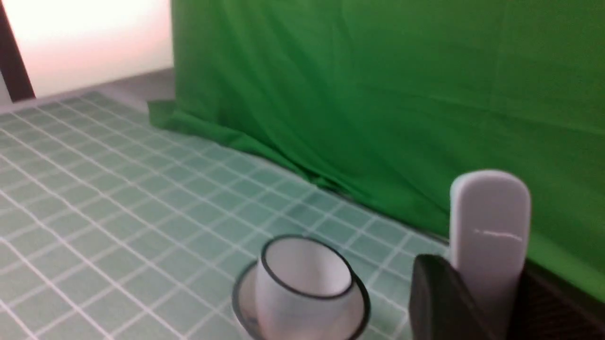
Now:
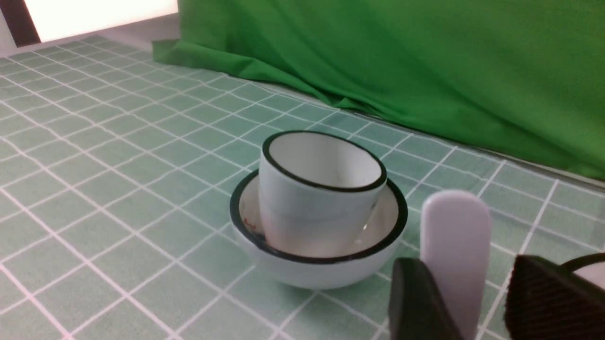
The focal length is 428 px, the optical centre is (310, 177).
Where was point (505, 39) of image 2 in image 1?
[452, 151]
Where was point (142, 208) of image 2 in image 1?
[152, 284]
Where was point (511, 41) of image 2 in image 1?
[457, 153]
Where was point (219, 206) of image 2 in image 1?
[216, 284]
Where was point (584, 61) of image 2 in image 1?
[511, 176]
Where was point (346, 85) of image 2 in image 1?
[323, 166]
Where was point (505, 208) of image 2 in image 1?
hidden
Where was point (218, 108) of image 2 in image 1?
[211, 181]
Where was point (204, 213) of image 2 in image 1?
[204, 291]
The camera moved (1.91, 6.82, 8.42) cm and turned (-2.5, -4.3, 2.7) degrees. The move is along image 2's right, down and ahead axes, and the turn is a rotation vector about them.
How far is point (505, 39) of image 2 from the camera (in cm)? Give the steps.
Same point in image 1: (452, 151)
Lens distortion: small
Without the rotation = (452, 151) rotated by (2.5, 4.3, -2.7) degrees = (487, 124)
Shift in y = 124 - 39 = 85 px
Pixels from centre = 124 - 177 = -53 px
Depth = (focal length × move down - pixels from centre × move ahead) / shift = (428 × 6.82 - (-53) × 8.42) / 85 = (2918.96 - (-446.26)) / 85 = 3365.22 / 85 = 39.6 cm
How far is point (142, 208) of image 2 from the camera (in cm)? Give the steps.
Same point in image 1: (152, 284)
Lens distortion: small
Without the rotation = (152, 284) rotated by (2.5, 4.3, -2.7) degrees = (194, 268)
Shift in y = 268 - 208 = 60 px
Pixels from centre = 268 - 177 = 91 px
Depth = (focal length × move down - pixels from centre × move ahead) / shift = (428 × 6.82 - 91 × 8.42) / 60 = (2918.96 - 766.22) / 60 = 2152.74 / 60 = 35.9 cm
